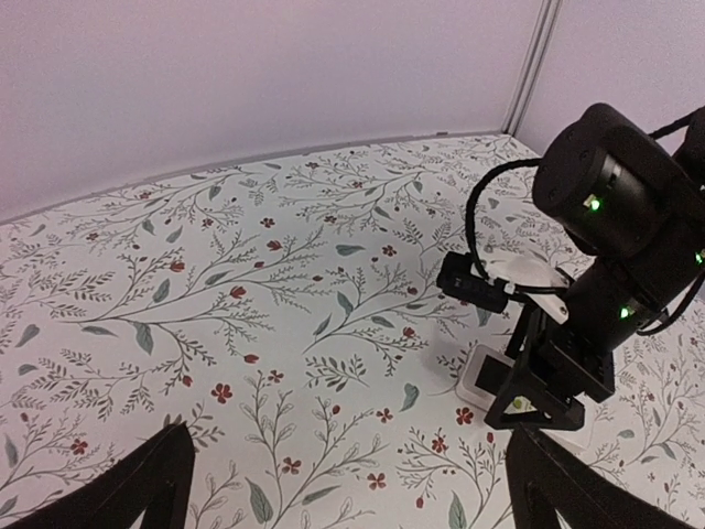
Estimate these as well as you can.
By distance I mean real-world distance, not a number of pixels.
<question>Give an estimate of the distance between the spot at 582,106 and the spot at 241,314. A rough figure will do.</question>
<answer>763 mm</answer>
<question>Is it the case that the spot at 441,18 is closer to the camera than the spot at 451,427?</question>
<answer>No</answer>
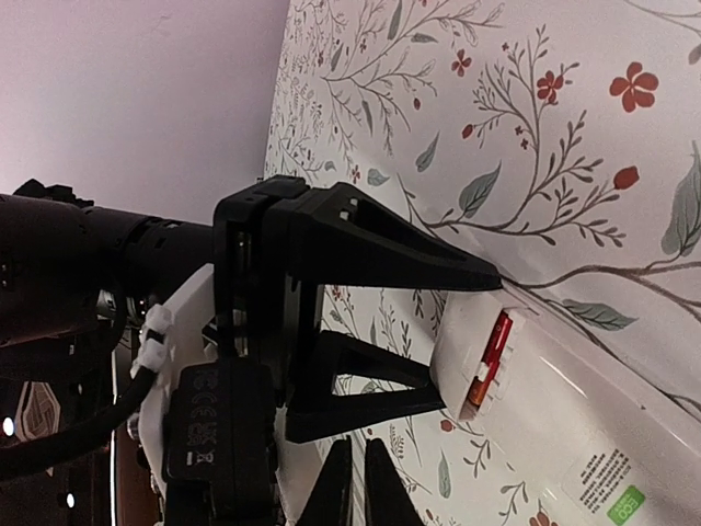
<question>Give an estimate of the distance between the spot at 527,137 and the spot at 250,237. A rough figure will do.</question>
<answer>109 mm</answer>
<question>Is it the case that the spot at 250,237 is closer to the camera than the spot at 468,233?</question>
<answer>Yes</answer>
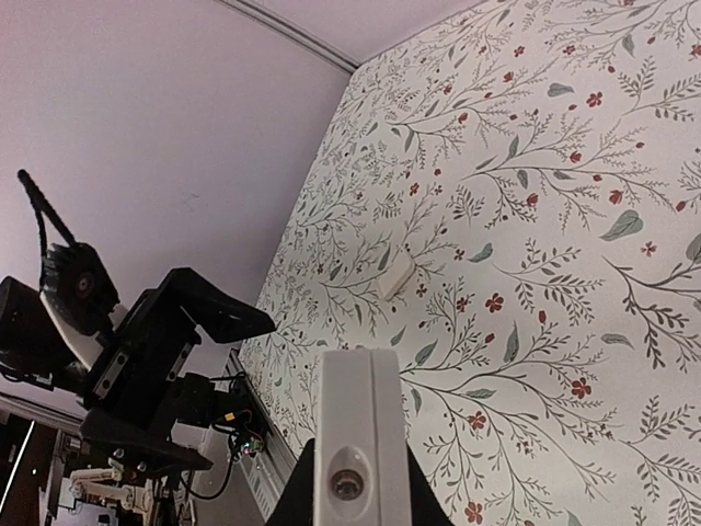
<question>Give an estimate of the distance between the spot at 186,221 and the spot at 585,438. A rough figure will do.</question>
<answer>760 mm</answer>
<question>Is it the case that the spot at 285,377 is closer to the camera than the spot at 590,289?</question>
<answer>No</answer>
